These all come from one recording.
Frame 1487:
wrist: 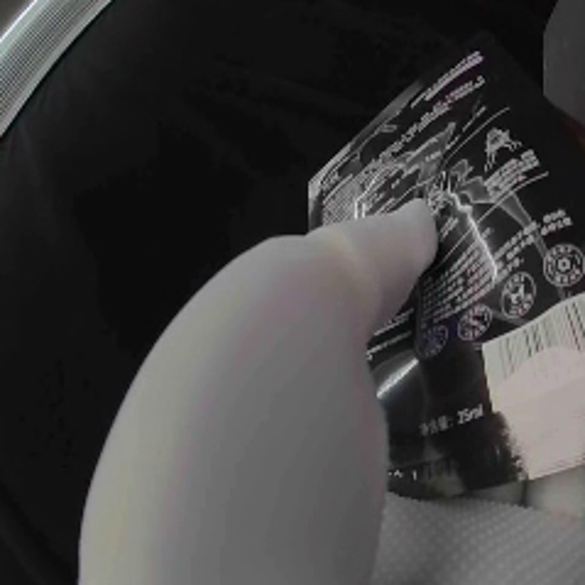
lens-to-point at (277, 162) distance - 0.787 m
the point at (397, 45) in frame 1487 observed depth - 0.869 m
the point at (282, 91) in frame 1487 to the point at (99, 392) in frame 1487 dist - 0.762 m
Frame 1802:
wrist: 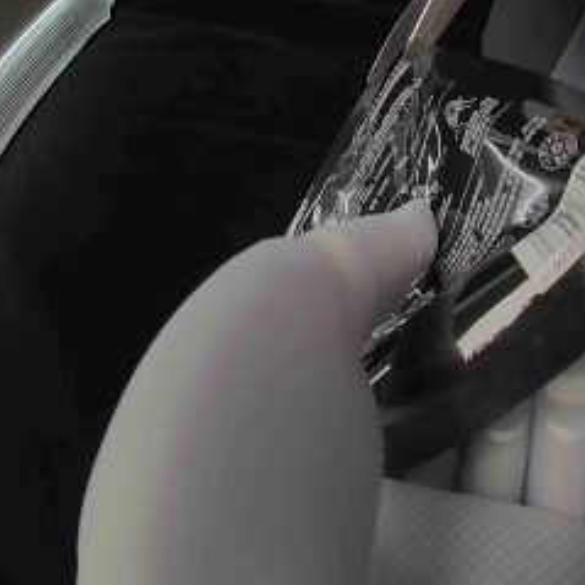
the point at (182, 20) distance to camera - 1.200 m
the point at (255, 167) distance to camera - 0.856 m
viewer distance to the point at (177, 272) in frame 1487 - 0.731 m
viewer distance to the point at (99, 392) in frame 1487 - 0.671 m
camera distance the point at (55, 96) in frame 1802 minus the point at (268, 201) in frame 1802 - 0.316 m
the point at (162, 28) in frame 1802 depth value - 1.199 m
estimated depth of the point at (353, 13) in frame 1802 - 1.039 m
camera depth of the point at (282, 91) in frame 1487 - 0.857 m
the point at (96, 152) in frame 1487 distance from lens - 0.880 m
